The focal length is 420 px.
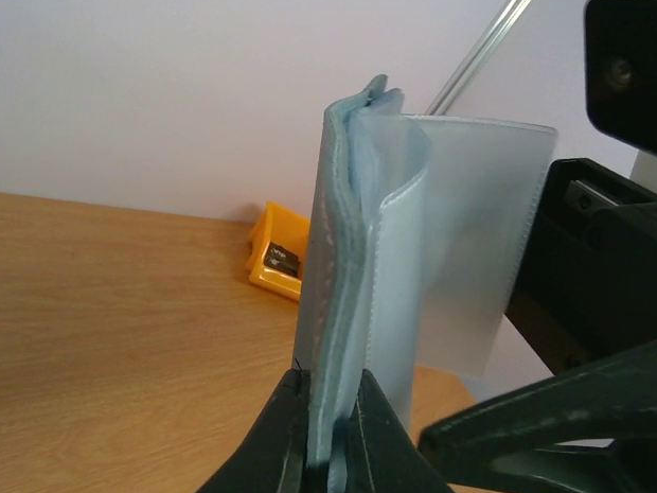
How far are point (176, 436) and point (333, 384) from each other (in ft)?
1.283

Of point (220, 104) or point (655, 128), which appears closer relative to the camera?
point (655, 128)

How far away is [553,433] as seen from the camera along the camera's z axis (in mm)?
88

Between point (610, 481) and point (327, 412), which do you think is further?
point (610, 481)

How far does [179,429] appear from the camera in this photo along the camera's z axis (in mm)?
406

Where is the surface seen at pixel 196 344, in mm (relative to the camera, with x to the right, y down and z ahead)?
(-160, 119, 503)

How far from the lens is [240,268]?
0.678 metres

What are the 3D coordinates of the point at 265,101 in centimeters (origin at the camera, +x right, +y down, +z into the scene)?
(-10.0, -22.9, 65.3)

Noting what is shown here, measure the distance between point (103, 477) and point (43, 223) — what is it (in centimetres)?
33.0

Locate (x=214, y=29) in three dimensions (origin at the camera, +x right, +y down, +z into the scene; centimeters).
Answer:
(-14.8, -28.2, 53.2)

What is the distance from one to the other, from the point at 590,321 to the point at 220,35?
0.554m

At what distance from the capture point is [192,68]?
55.0cm

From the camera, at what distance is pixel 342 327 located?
0.073 m

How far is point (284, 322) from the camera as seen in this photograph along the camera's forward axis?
63.5 cm

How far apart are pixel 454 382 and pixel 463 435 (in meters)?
0.757

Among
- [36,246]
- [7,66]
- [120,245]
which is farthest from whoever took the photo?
[120,245]

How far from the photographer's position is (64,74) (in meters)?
0.470

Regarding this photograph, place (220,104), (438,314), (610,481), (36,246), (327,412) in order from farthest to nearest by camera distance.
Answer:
(220,104) → (36,246) → (438,314) → (610,481) → (327,412)

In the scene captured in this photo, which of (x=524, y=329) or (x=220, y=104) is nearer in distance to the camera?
(x=524, y=329)

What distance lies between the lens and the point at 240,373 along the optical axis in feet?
1.656

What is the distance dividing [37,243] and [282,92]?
1.325ft

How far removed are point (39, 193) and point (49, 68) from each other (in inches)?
6.74

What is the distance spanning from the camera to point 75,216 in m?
0.556
